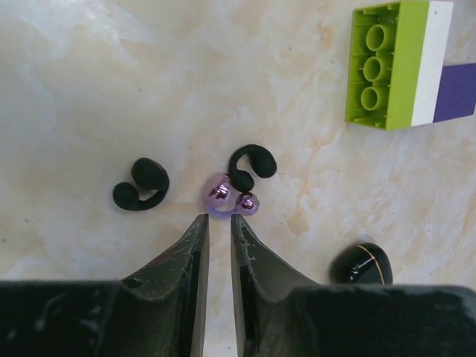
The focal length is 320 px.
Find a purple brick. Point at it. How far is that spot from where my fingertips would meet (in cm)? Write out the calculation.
Where the fingertips would meet: at (219, 225), depth ≈ 14.9 cm
Purple brick: at (461, 76), depth ≈ 18.7 cm
Forward = object depth - fingertip depth = 18.7 - 14.9 = 3.8 cm
Right of the fingertips ≈ 14.1 cm
Down from the fingertips ≈ -8.2 cm
Straight-line distance = √(forward² + right² + down²) = √(3.8² + 14.1² + (-8.2)²) = 16.7 cm
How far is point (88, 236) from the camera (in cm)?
15.5
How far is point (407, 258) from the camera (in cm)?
27.9
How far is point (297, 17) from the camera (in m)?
0.17
